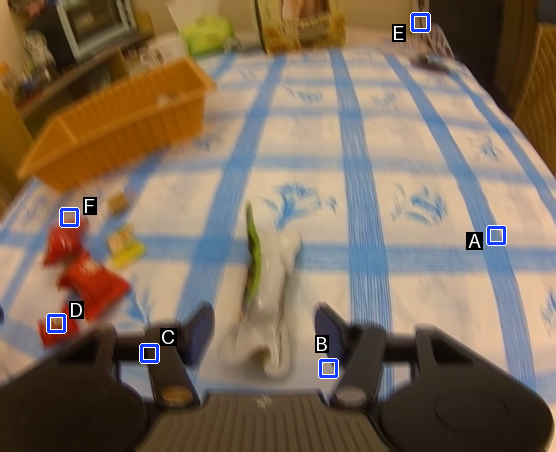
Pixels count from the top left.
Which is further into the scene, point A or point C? point A
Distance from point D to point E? about 122.0 cm
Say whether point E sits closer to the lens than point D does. no
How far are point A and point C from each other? about 27.1 cm
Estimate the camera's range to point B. about 16.2 cm
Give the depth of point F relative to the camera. about 28.5 cm
